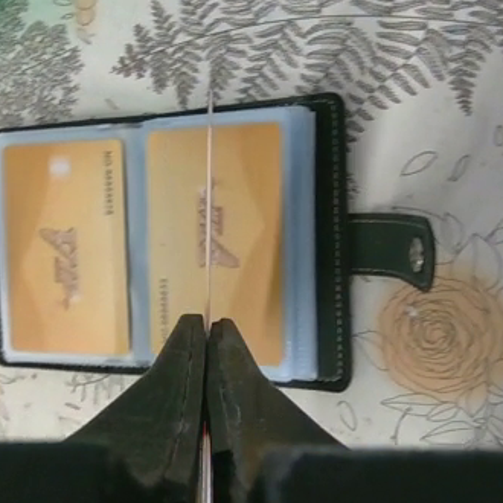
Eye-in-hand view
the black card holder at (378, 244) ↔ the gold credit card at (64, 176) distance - 126 millimeters
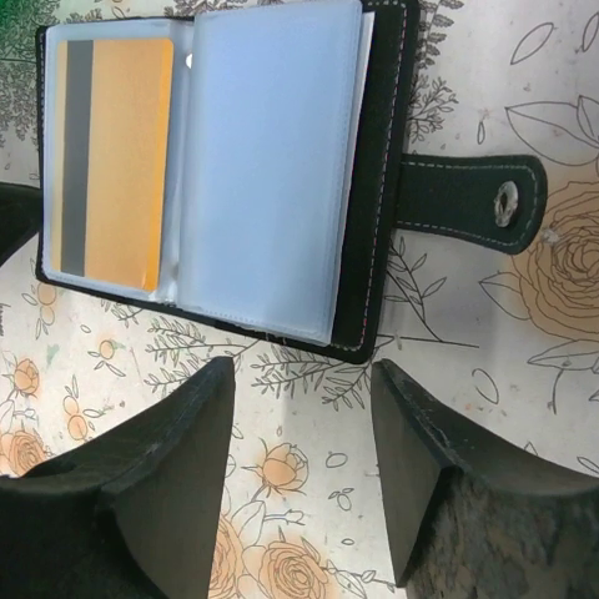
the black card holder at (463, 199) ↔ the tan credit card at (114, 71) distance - 125 millimeters
